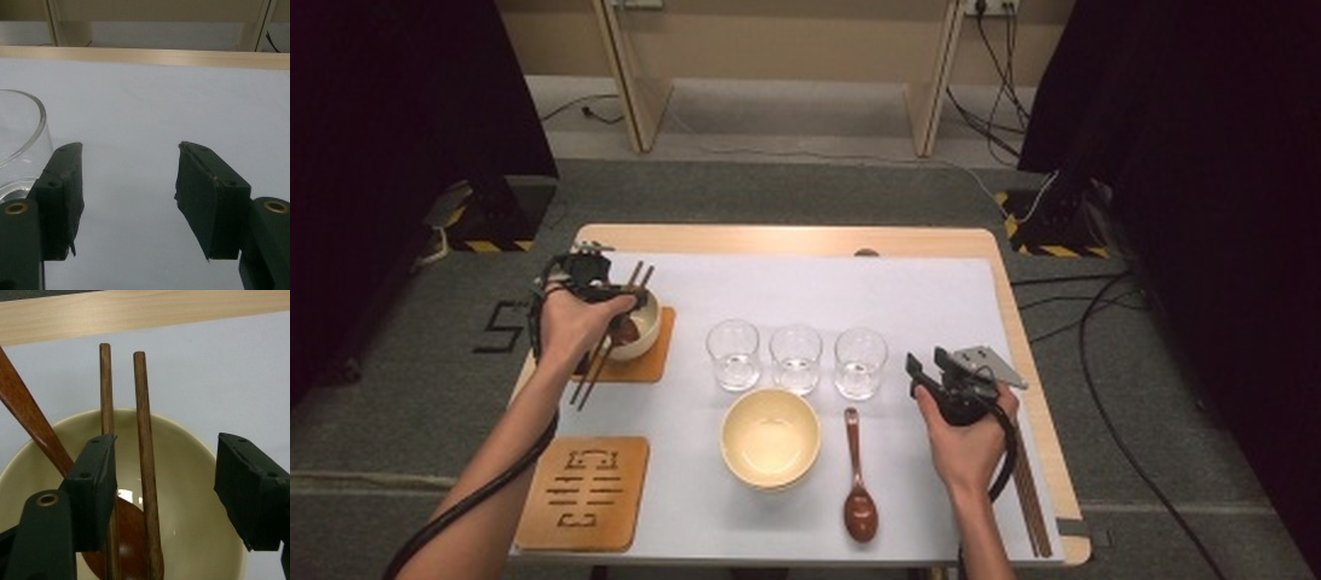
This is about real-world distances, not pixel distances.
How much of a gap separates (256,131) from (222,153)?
46 mm

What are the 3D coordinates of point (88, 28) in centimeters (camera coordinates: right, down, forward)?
(-46.2, -95.8, 210.9)

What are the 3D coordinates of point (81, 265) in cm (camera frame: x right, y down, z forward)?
(-3.9, 7.3, 15.6)

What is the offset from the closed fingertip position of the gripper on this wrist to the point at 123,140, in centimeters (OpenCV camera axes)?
(-1.2, -1.1, 12.8)

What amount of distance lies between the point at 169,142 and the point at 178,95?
3.14 inches

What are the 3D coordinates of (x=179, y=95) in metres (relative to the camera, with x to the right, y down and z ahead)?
(0.037, -0.055, 0.298)

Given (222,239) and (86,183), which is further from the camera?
(86,183)

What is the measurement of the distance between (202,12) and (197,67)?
4.263ft

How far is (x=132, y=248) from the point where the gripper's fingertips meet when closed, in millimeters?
79

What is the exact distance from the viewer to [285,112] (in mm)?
274

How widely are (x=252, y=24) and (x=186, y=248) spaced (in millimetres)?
1681

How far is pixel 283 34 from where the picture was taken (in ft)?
6.788

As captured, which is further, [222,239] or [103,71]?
[103,71]

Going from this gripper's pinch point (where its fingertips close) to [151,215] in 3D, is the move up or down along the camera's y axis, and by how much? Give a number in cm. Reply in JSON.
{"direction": "down", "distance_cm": 4.2}

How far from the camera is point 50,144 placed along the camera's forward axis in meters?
0.127

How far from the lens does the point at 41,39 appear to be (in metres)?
2.195

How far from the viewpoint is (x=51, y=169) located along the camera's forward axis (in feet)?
0.269

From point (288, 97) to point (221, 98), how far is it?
66mm

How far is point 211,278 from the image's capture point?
0.508 feet

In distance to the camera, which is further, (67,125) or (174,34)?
(174,34)

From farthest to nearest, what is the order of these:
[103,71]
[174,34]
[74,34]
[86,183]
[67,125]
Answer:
1. [174,34]
2. [74,34]
3. [103,71]
4. [67,125]
5. [86,183]

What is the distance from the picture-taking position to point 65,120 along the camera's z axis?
10.43 inches

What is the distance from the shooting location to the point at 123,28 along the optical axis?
7.875 feet

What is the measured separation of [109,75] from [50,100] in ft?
0.280

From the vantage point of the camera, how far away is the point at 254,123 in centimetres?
26.1

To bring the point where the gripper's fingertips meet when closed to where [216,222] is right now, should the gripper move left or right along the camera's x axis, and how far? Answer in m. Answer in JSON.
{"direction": "right", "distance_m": 0.027}

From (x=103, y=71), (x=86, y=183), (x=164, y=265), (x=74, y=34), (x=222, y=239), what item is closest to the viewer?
(x=222, y=239)
